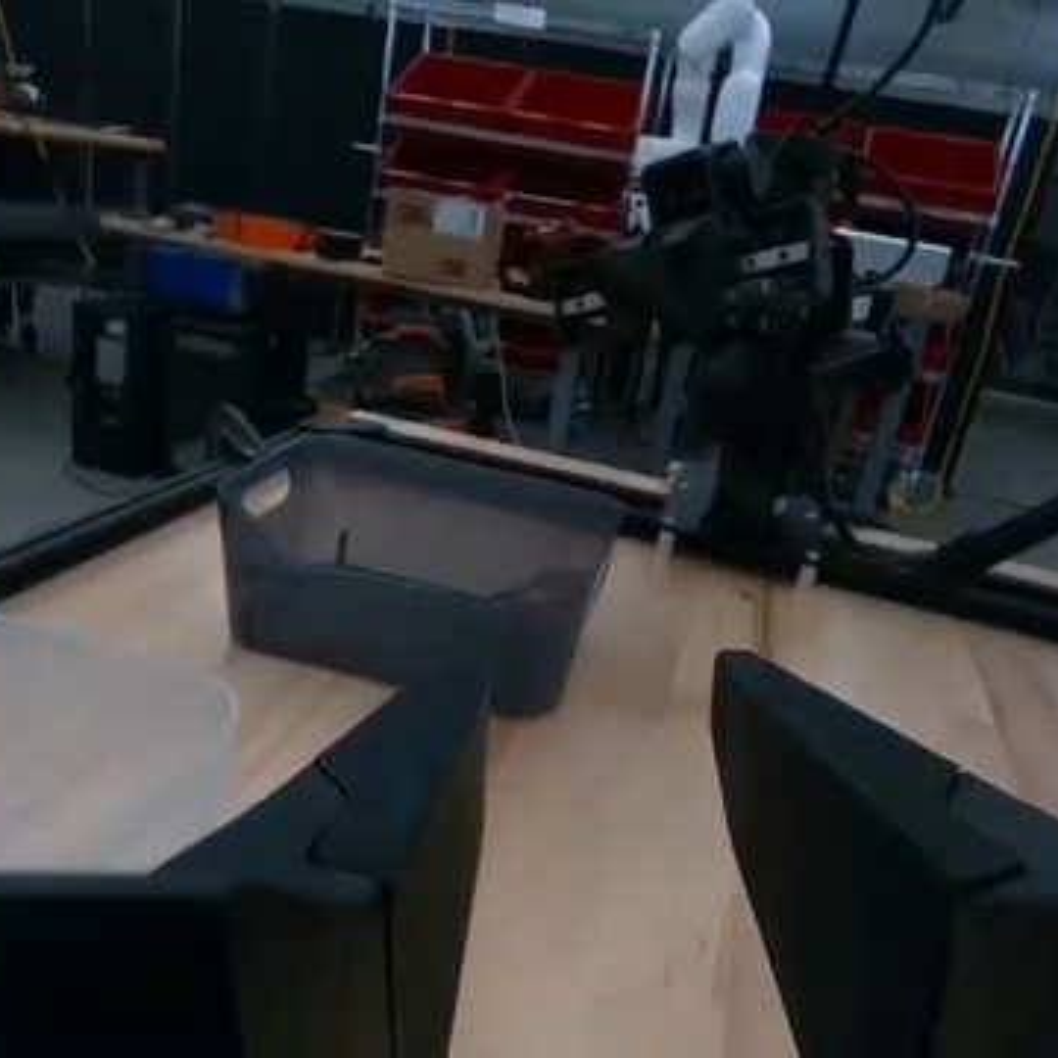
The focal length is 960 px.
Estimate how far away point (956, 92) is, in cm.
323.8
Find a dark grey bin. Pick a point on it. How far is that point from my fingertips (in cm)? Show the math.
Where the fingertips would meet: at (618, 705), depth: about 11.0 cm
Dark grey bin: at (389, 601), depth: about 44.7 cm
Ahead = object depth - fingertip depth = 44.7 - 11.0 = 33.7 cm
Right of the fingertips: about -7.6 cm
Down from the fingertips: about 1.0 cm
Total distance = sqrt(ahead^2 + right^2 + down^2) = sqrt(33.7^2 + (-7.6)^2 + 1.0^2) = 34.6 cm
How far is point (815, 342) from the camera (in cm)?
66.4
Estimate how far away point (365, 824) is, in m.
0.07
